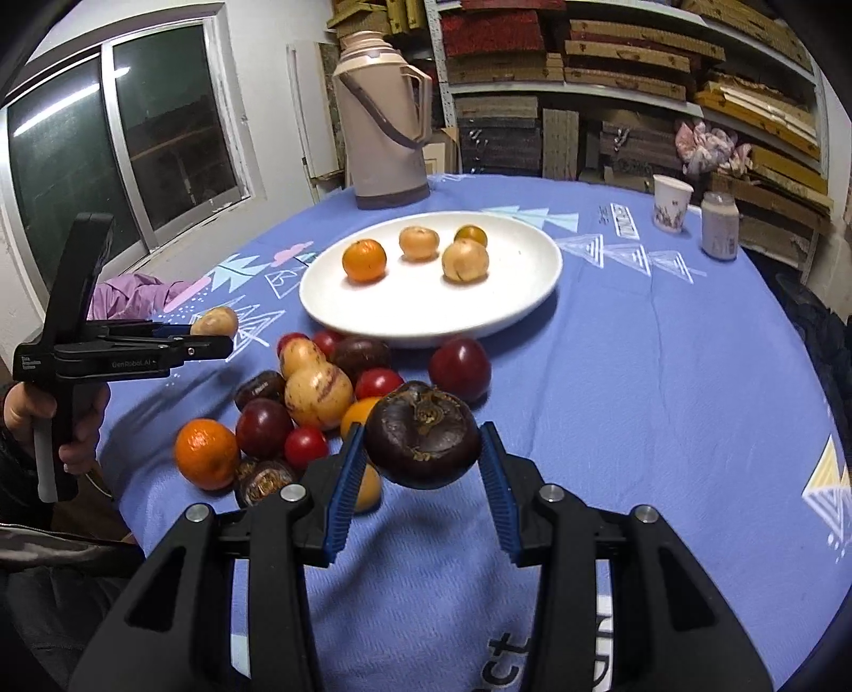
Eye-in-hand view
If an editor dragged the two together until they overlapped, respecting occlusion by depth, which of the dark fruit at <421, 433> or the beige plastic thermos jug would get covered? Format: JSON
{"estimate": "the beige plastic thermos jug"}
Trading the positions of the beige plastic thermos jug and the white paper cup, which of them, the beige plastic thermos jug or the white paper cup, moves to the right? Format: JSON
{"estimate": "the beige plastic thermos jug"}
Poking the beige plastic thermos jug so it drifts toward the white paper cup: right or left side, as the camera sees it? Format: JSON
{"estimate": "left"}
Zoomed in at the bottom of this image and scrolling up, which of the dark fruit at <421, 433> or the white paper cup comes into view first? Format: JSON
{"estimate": "the dark fruit"}
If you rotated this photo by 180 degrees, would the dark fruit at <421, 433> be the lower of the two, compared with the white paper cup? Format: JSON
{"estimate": "no"}
